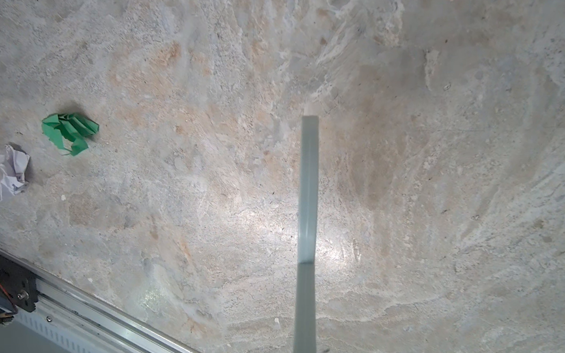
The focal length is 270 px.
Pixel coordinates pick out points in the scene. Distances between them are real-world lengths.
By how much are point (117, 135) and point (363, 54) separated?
25.7 cm

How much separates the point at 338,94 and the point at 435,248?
14.4 cm

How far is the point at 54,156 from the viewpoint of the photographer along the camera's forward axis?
0.348 metres

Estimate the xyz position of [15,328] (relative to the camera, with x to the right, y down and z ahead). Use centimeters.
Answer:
(-46.5, 24.9, 46.7)

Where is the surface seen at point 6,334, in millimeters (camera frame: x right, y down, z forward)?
(-498, 267, 483)

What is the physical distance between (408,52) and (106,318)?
0.473 metres

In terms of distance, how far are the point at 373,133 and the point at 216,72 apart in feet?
0.475

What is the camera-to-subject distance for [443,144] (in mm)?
206

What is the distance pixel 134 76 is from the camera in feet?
0.941

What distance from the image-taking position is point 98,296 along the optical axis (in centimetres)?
38.0

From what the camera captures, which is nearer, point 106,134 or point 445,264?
point 445,264

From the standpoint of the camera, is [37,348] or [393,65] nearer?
[393,65]

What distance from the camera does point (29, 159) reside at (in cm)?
36.4

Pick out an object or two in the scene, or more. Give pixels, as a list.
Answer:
- hand brush (308, 208)

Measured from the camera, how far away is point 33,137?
0.352m

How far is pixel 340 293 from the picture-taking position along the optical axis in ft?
0.840

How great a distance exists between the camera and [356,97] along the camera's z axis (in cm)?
22.2

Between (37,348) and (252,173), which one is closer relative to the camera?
(252,173)
